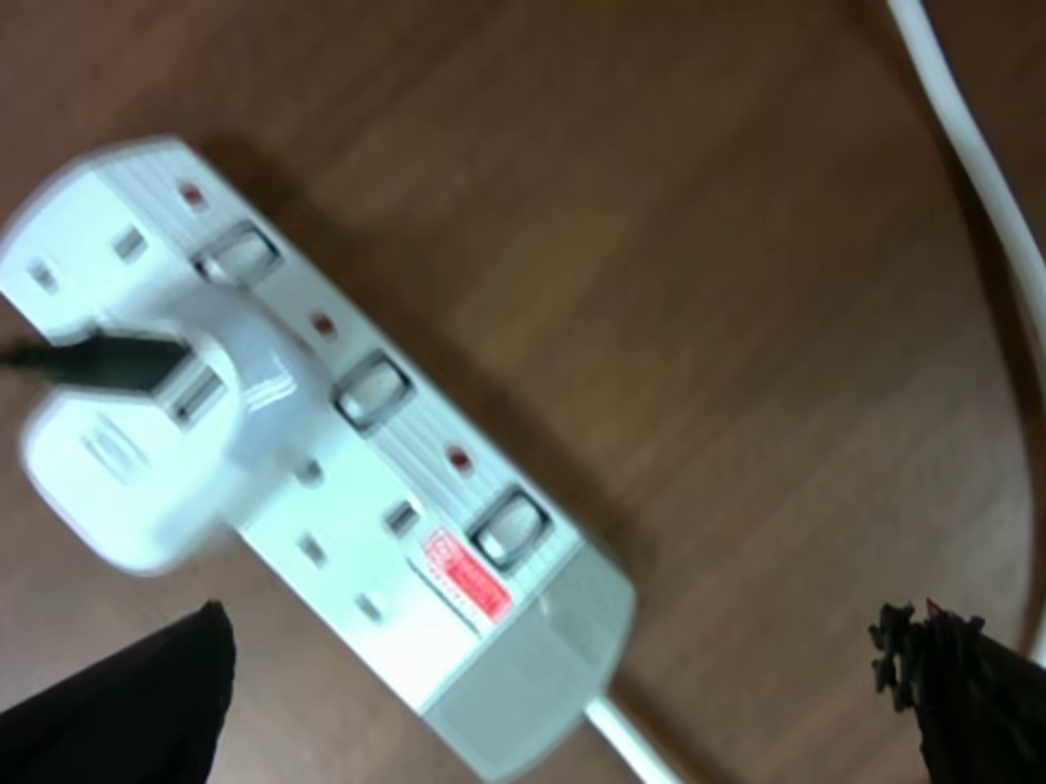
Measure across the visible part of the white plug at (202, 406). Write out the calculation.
Real span ≈ 21.3 cm
Endpoints: (11, 220), (551, 746)
Span in the image = √((551 − 11)² + (746 − 220)²) = 754 px
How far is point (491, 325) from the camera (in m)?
0.220
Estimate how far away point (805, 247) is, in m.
0.221
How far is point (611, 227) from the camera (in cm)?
22.2
